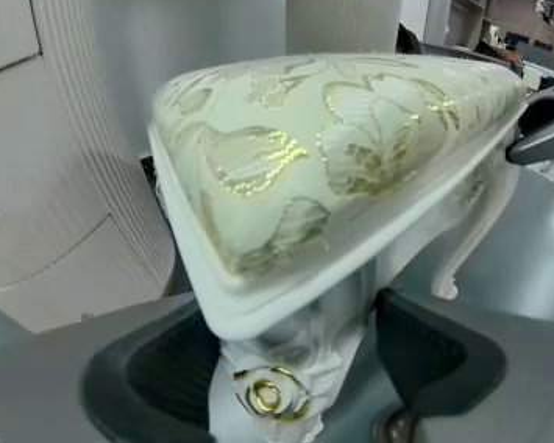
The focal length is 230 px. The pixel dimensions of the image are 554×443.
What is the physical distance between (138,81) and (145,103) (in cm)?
7.4

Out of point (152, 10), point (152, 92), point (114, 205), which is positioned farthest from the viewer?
point (152, 92)

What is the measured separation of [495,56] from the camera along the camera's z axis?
3.020 ft

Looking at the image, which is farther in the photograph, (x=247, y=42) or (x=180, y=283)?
(x=247, y=42)

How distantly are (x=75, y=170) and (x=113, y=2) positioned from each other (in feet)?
1.871

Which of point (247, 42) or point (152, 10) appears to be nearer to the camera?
point (152, 10)

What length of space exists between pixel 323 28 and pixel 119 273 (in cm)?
60.5

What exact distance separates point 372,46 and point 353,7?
0.317ft

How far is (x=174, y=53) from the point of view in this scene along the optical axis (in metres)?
0.575

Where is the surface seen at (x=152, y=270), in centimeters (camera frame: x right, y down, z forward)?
(-24.3, 10.1, 44.1)

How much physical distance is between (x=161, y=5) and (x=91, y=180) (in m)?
0.582

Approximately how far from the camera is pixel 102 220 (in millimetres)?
304

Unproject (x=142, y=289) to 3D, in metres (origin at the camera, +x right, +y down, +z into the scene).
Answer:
(-0.251, 0.133, 0.420)

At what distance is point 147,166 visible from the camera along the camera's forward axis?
77.4 cm

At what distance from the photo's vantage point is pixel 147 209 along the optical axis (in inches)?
16.61

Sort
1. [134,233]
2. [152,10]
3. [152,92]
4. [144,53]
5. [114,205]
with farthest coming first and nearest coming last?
[152,92]
[144,53]
[152,10]
[134,233]
[114,205]

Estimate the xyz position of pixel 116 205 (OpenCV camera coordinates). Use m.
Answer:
(-0.245, -0.018, 0.327)

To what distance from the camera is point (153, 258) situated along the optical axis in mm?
446

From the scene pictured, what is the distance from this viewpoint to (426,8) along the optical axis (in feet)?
2.696

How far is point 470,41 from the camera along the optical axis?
1089 mm

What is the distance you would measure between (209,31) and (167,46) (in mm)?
138

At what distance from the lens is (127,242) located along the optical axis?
0.364 meters
